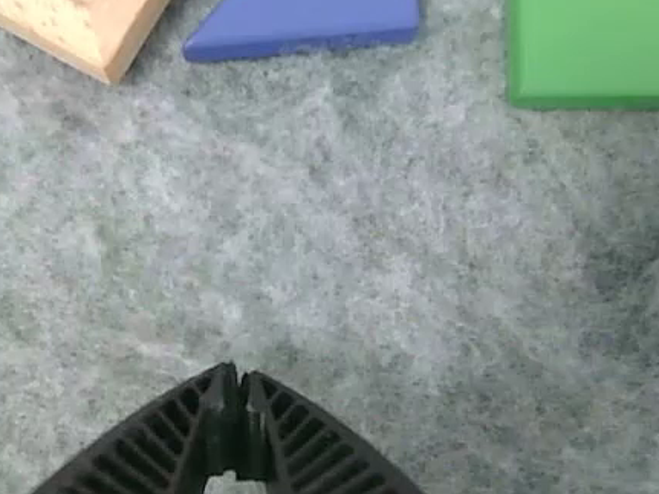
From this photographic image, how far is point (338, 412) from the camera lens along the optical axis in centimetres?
13.9

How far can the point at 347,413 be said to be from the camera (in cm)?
13.9

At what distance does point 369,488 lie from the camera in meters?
0.097

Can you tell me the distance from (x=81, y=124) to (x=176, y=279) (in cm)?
3.8

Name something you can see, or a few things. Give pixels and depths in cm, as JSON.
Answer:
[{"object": "green square", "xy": [598, 17], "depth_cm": 15.0}]

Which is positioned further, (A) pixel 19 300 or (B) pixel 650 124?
(B) pixel 650 124

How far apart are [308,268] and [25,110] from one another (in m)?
0.067

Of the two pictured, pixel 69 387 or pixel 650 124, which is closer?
pixel 69 387

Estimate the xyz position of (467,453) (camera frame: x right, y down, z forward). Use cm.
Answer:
(2.7, 4.1, 14.1)

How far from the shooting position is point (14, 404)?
130 mm

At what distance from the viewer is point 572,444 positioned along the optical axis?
0.470ft

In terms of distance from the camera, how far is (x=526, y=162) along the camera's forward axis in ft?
0.495

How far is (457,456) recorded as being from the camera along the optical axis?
0.140m

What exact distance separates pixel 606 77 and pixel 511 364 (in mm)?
61

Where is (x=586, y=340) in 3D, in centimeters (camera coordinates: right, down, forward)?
(5.2, 1.9, 14.7)

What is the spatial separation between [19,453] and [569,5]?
5.61 inches

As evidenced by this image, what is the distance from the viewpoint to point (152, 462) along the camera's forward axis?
98 millimetres
